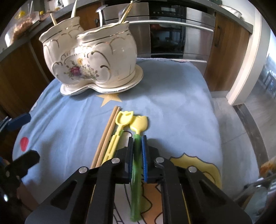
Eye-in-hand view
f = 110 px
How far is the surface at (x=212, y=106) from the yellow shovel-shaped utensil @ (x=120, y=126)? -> 150 millimetres
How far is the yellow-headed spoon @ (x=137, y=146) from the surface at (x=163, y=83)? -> 129 millimetres
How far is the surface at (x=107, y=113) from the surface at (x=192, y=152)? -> 134 millimetres
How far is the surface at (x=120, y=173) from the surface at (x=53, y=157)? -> 132 millimetres
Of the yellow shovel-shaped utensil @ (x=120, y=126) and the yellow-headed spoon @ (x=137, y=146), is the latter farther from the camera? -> nope
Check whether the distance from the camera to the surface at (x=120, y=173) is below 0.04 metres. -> nope
